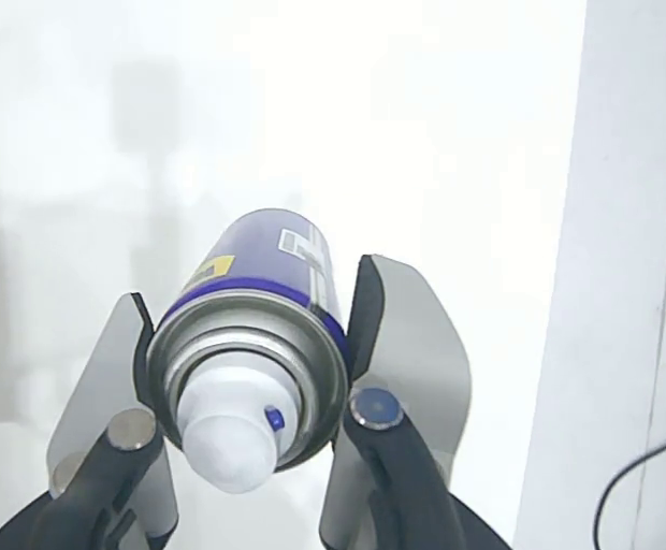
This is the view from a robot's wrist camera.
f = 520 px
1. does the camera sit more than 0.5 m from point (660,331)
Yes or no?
yes
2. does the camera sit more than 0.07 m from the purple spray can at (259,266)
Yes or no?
yes
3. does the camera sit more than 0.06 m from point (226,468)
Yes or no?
yes
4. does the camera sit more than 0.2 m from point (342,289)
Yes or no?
yes
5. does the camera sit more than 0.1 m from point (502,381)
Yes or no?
yes
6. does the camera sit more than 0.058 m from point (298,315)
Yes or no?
yes
